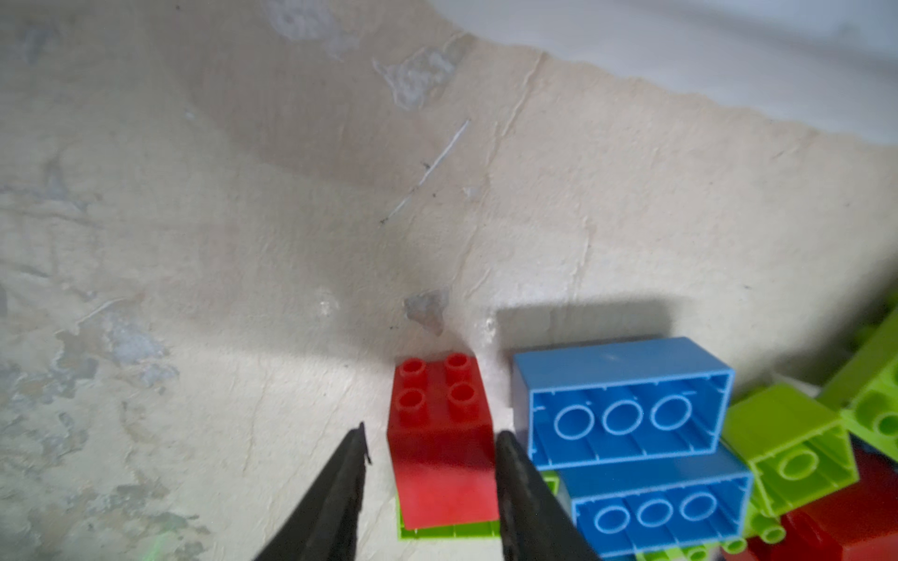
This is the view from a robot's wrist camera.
**Question:** Would a 0.06 meters slot accommodate the small red lego at x=441, y=421 widthwise?
**Answer:** yes

